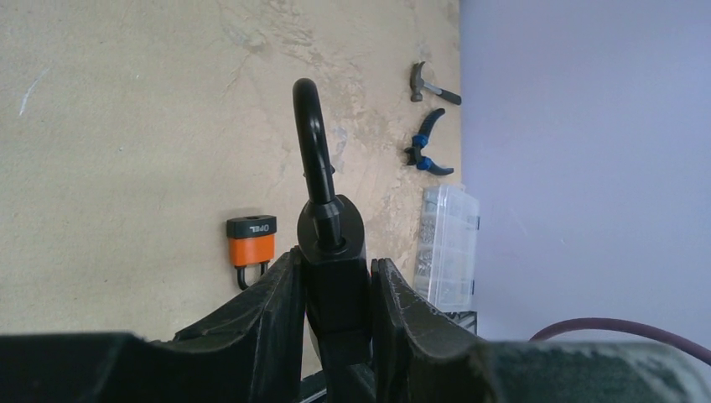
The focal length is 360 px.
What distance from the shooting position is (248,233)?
323mm

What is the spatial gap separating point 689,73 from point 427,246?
1.517ft

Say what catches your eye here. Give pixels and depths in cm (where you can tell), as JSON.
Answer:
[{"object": "small hammer", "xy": [433, 86], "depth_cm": 60.7}, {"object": "orange padlock", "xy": [251, 244], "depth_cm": 32.7}, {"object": "clear plastic organizer box", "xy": [448, 243]}, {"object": "beige table", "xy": [126, 126], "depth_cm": 26.8}]

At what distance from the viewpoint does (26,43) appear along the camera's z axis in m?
0.226

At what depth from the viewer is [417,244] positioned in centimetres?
58.8

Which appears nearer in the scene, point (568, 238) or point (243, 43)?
point (243, 43)

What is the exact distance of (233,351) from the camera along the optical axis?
0.181 ft

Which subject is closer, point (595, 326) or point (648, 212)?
point (648, 212)

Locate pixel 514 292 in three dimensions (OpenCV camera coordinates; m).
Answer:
(0.294, 0.169, 0.689)

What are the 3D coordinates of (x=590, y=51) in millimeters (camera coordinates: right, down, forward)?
(392, -261, 609)

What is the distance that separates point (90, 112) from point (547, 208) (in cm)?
66.8

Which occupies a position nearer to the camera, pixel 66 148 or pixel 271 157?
pixel 66 148

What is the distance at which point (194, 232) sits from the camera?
1.014 ft

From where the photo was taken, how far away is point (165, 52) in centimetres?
29.0

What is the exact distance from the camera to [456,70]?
70.1 cm

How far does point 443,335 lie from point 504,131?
2.317 ft

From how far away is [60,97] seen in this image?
0.239 metres

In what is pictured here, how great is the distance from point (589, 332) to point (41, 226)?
0.732 m
